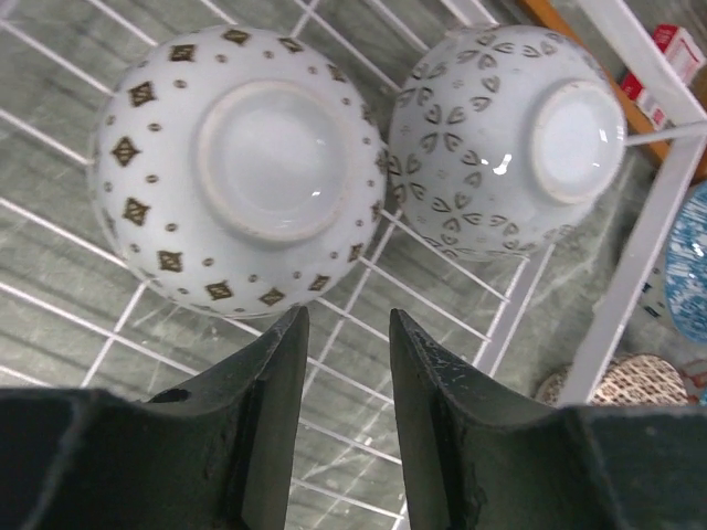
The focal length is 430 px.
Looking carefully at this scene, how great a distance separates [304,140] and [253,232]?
1.28 inches

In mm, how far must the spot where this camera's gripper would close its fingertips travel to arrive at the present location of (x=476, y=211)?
77

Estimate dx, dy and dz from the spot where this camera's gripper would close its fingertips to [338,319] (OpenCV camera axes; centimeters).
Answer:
(-0.9, 1.1, 10.5)

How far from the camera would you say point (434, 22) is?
262 millimetres

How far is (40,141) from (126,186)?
0.10m

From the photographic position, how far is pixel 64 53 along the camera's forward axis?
0.19m

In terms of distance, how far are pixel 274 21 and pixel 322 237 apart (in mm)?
145

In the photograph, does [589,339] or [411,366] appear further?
[589,339]

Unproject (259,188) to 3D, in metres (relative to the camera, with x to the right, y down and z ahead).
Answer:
(-0.028, -0.024, 0.131)

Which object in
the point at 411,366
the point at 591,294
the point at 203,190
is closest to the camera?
the point at 411,366

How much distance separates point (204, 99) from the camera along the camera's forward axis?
128 mm

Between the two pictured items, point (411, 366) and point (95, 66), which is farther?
point (95, 66)

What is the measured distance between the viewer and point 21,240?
0.19 meters

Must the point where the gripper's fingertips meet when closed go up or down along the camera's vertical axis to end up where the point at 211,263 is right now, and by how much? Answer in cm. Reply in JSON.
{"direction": "up", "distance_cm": 2.0}

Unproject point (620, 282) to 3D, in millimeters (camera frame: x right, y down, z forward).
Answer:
(123, 6, 196)

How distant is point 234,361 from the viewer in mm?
98

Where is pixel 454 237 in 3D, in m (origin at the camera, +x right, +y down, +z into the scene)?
(0.048, -0.014, 0.205)

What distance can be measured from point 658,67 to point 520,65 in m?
0.07

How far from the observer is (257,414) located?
8.7 centimetres

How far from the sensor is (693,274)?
34.7cm

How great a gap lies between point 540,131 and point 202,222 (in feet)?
0.43

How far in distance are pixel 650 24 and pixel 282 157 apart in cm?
35.8

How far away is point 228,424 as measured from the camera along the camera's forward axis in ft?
0.22

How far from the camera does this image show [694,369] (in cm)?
33.7

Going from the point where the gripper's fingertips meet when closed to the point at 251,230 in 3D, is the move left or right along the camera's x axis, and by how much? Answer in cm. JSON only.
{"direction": "left", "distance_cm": 3.2}

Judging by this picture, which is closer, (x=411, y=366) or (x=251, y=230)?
(x=411, y=366)

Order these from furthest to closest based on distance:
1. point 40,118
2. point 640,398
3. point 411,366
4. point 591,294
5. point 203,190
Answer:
point 591,294 > point 640,398 > point 40,118 > point 203,190 > point 411,366
